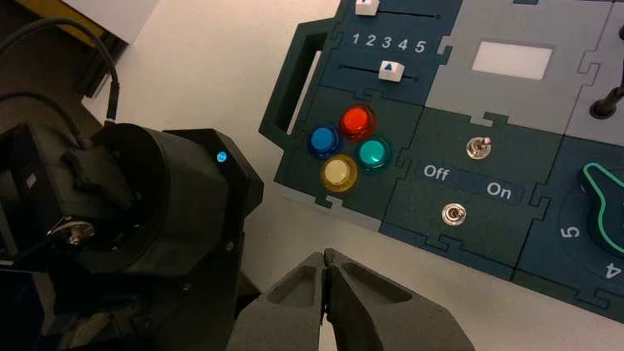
To grasp the red button near (358, 121), the gripper must open about 30 mm.
A grasp on the teal button near (372, 152) requires a jaw opening of about 24 mm.
From the red button near (358, 121) to the teal button near (372, 152) it is 31 mm.
